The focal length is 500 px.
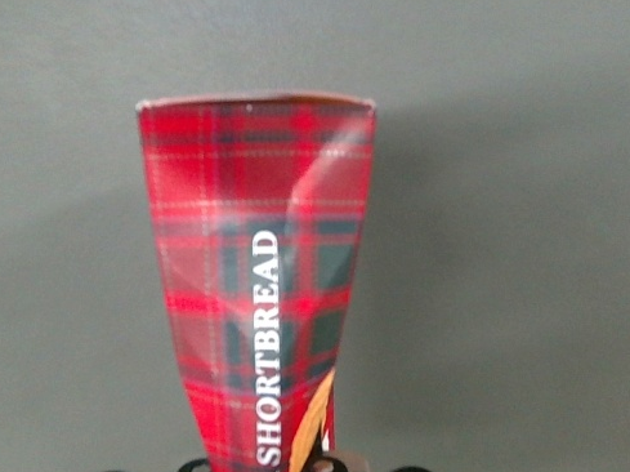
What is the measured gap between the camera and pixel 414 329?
0.344 metres

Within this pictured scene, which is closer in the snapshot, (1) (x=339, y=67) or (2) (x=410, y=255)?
(1) (x=339, y=67)

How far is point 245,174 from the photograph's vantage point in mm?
84

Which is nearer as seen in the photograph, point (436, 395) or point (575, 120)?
point (575, 120)

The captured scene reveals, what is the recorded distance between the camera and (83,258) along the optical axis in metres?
0.316

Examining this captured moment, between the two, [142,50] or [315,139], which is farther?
[142,50]

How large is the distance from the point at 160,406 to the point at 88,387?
0.170 ft

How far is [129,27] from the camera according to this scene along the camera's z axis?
11.02 inches

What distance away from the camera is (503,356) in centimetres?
35.5

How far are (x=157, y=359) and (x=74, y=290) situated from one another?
7.2cm

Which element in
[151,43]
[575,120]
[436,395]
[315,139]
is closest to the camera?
[315,139]

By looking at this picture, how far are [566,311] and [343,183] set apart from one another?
12.39 inches

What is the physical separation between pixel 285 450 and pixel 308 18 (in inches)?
9.88

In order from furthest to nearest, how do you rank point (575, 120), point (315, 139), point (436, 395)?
point (436, 395)
point (575, 120)
point (315, 139)

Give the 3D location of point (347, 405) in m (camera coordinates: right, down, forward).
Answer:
(0.023, 0.124, 0.359)

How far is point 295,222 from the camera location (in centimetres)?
8.6

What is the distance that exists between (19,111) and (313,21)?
17.6 cm

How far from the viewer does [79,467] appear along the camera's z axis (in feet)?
1.188

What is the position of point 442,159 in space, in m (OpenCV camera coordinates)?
(0.078, -0.047, 0.312)

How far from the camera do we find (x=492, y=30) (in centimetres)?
29.2

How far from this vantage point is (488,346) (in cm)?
35.2

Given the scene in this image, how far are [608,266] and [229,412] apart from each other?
0.329 metres

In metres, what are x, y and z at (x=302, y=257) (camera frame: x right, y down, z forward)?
(-0.002, 0.004, 0.088)
